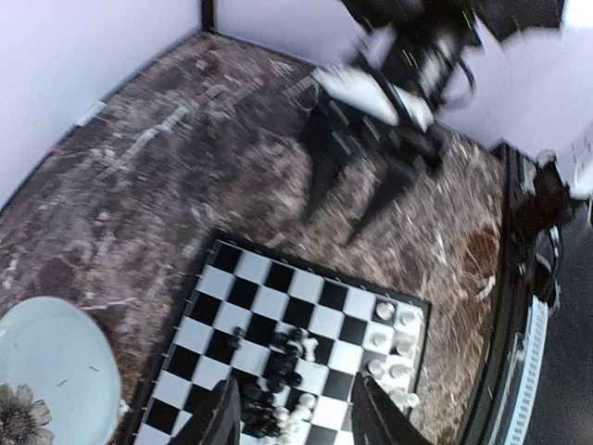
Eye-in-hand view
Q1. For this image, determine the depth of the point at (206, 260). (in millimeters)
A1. 349 mm

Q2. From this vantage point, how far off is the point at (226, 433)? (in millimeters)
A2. 69 mm

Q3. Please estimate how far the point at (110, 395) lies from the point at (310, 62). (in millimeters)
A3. 672 mm

